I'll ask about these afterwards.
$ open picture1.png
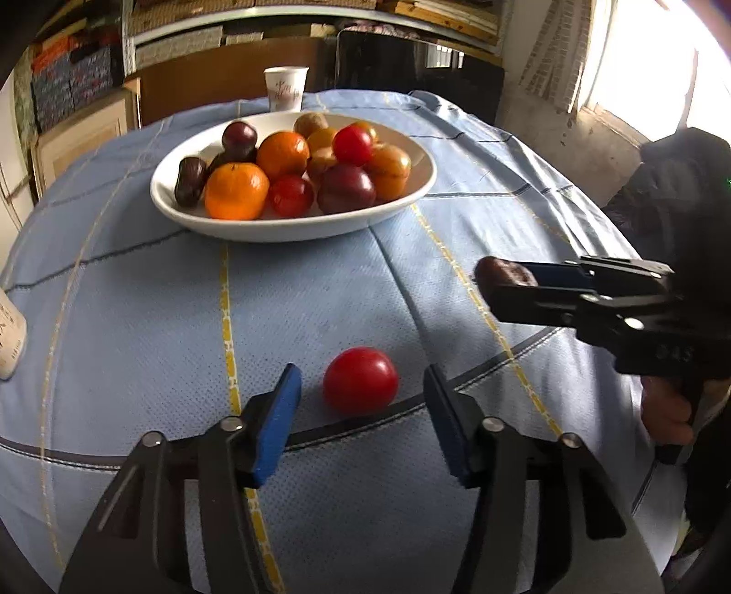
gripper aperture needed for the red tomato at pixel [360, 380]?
Approx. 3.3 cm.
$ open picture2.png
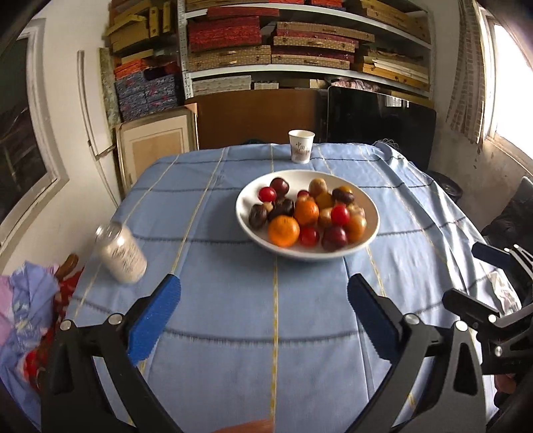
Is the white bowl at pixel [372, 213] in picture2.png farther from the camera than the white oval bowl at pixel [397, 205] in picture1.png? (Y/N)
Y.
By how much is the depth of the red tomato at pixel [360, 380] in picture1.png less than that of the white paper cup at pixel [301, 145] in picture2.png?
41.6 cm.
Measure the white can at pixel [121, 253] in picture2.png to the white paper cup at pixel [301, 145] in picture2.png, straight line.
Approx. 48.9 cm.
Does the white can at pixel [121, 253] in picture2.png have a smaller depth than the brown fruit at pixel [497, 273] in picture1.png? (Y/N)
N.
